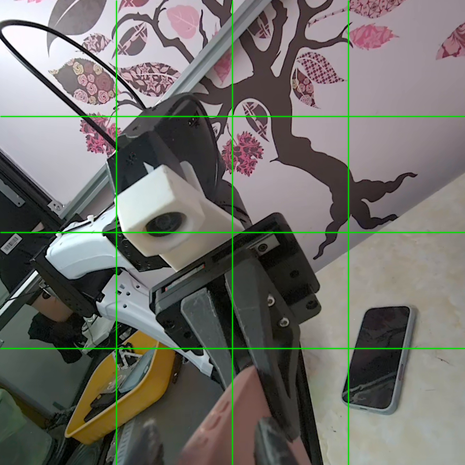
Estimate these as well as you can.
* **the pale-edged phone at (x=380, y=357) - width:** 0.07 m
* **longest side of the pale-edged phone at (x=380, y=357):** 0.15 m
